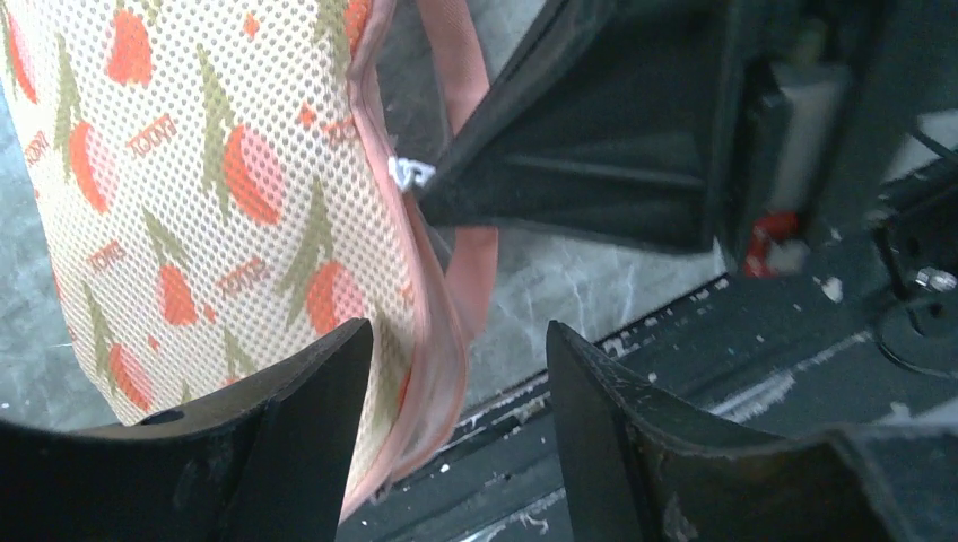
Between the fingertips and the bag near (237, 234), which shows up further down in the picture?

the fingertips

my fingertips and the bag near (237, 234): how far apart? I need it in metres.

roughly 0.078m

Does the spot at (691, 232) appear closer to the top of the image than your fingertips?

yes

